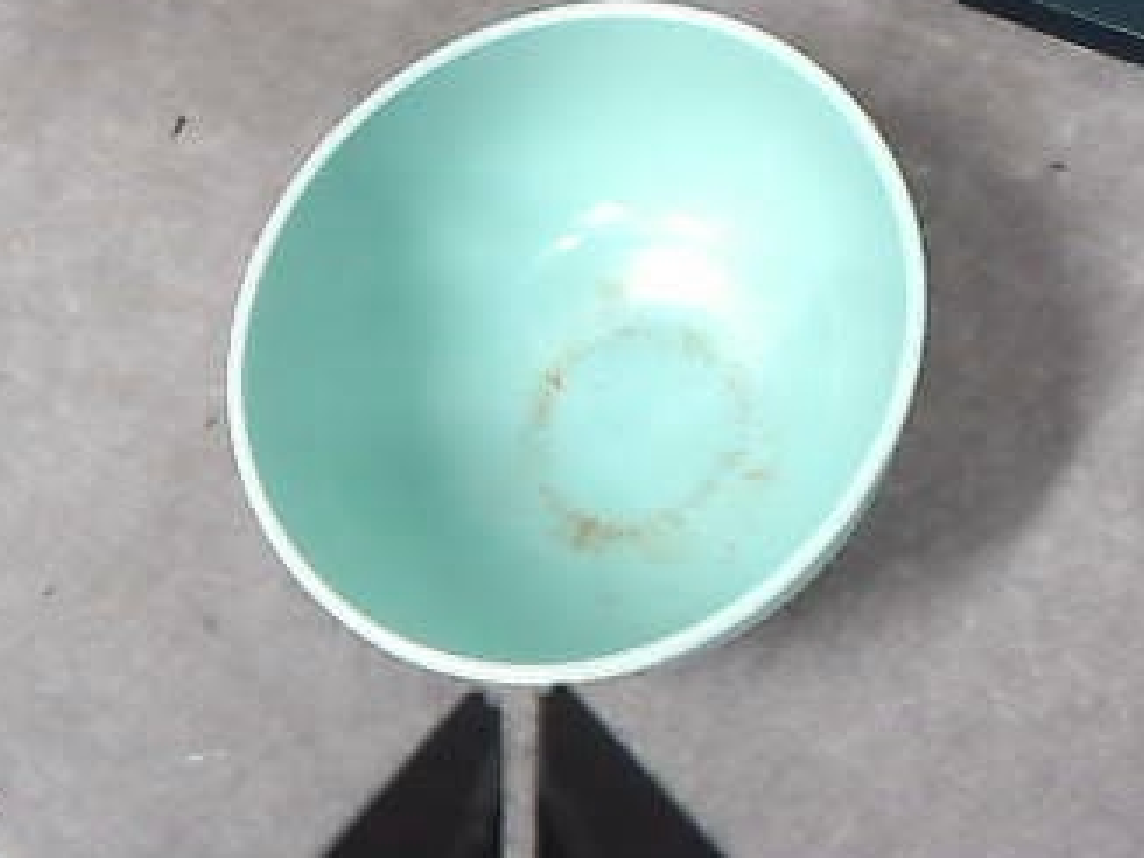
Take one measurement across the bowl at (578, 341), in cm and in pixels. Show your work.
Actual span ≈ 12.0 cm
Opposite edges: (239, 471), (913, 218)
Span in the image = sqrt((913 - 239)^2 + (471 - 218)^2) = 720 px
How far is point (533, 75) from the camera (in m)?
0.290
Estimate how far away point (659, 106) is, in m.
0.291
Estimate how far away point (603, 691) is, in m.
0.292
